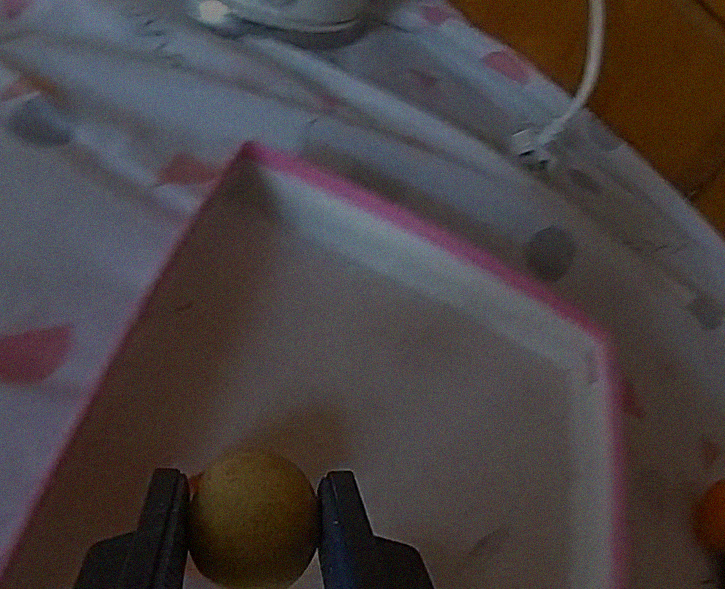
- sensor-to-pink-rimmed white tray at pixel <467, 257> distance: 0.272 m.
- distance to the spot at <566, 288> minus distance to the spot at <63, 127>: 0.095 m.
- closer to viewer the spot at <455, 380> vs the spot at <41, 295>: The spot at <41, 295>.
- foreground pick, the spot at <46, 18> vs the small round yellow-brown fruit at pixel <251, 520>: The small round yellow-brown fruit at pixel <251, 520>.
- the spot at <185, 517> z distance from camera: 0.100 m.
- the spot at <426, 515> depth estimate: 0.212 m.
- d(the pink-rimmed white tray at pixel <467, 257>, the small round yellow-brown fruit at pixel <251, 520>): 0.190 m.
